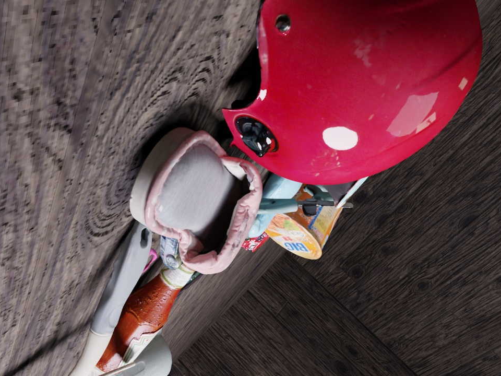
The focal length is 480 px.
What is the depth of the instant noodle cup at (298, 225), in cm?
89.6
